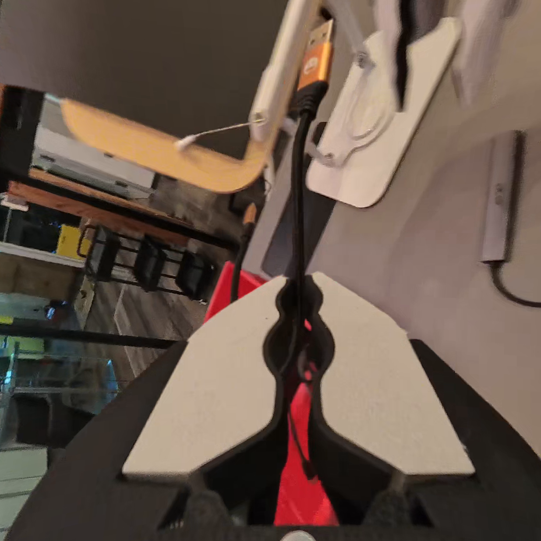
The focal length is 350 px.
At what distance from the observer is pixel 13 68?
485 mm

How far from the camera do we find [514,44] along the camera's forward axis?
0.352 meters

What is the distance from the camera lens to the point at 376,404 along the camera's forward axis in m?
0.071

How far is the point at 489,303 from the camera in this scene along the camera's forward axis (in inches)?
11.94

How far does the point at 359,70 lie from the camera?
53.1 centimetres

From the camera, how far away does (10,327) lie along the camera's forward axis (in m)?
1.501

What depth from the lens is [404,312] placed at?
0.373 m

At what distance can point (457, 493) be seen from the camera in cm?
5.3

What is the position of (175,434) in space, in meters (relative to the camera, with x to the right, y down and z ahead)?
(-0.018, 0.033, 0.068)

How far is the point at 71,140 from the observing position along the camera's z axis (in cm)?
355.6
